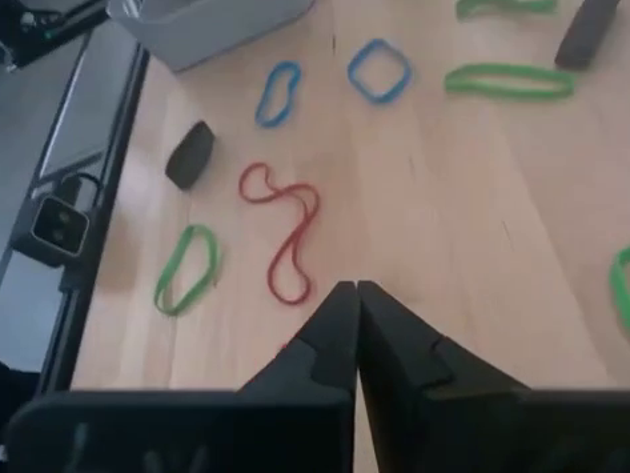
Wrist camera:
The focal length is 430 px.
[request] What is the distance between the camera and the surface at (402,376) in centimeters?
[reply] 7.1cm.
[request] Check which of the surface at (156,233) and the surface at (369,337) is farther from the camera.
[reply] The surface at (156,233).
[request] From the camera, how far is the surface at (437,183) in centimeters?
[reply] 26.4cm.
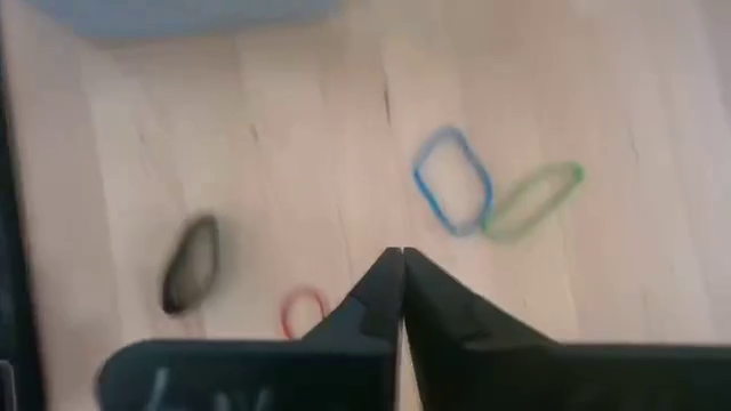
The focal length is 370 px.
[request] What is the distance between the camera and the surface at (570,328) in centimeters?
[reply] 24.1cm.
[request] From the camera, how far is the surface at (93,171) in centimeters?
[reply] 22.5cm.
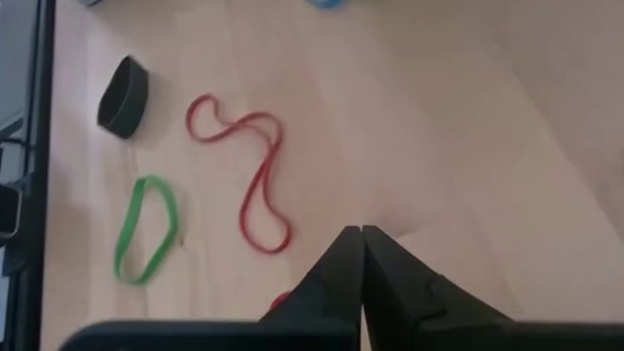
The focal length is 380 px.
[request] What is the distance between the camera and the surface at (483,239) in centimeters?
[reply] 16.8cm.
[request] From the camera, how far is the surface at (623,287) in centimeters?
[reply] 14.2cm.
